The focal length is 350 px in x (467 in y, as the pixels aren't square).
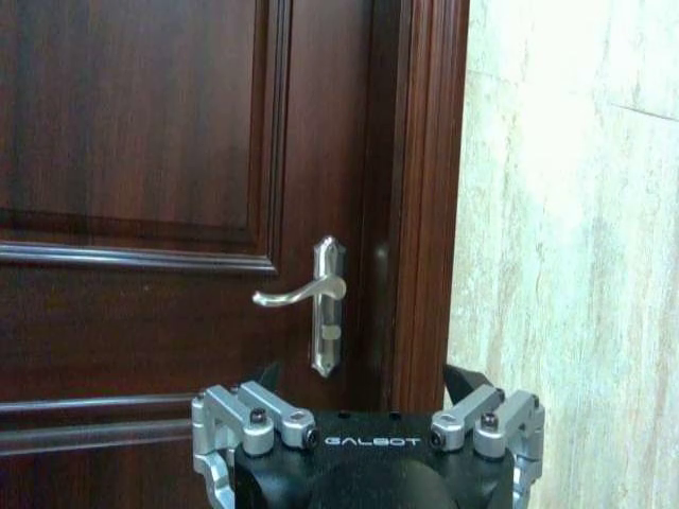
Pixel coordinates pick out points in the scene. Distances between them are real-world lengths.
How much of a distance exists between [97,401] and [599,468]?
0.739 m

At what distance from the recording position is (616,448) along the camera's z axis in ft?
1.818

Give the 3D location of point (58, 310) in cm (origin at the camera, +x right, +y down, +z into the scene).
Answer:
(-35.0, 4.9, 41.5)

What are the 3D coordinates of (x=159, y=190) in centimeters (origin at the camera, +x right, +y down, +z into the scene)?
(-23.9, -6.4, 43.7)

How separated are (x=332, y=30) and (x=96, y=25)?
0.956 ft

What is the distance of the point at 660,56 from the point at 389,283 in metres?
0.498

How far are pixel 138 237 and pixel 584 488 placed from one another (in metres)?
0.711

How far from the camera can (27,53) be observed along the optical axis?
0.392 metres

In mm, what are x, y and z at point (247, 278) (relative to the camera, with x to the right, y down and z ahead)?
(-135, 22, 472)

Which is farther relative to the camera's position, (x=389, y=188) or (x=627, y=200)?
(x=627, y=200)

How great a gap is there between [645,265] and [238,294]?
625 millimetres

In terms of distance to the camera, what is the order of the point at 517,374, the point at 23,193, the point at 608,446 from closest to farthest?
the point at 23,193
the point at 517,374
the point at 608,446

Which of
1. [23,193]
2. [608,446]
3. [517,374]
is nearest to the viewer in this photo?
[23,193]

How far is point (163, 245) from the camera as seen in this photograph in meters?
0.443

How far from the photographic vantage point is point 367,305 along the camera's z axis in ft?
1.551

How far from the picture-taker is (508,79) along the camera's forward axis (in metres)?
0.454

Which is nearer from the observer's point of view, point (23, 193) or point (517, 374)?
point (23, 193)

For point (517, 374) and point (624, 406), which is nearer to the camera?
point (517, 374)

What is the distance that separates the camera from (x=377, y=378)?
440 millimetres

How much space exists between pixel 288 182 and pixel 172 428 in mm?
295

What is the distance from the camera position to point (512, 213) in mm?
468

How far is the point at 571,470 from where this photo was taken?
1.742ft

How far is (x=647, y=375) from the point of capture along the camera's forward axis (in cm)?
56.1
